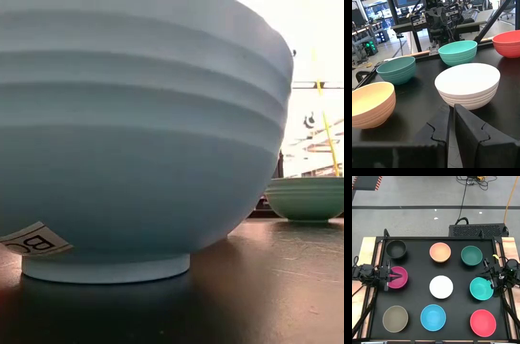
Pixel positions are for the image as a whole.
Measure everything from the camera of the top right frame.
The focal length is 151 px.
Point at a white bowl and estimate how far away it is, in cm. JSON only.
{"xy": [468, 84], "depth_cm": 40.9}
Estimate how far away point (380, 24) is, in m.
5.361
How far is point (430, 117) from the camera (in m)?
0.375
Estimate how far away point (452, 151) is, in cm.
27.8
